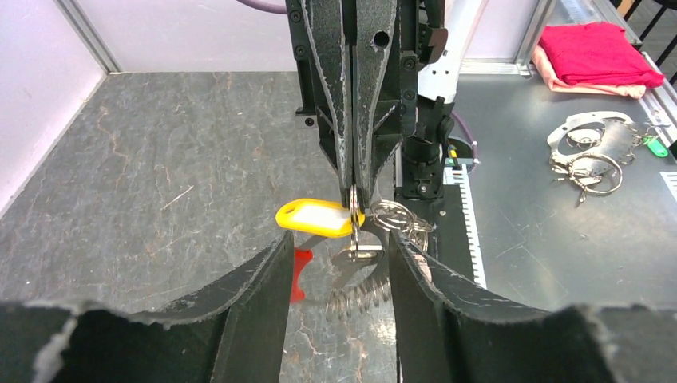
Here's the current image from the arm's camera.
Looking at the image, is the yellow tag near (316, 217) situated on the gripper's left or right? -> Left.
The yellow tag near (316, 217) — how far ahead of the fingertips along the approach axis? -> 13 mm.
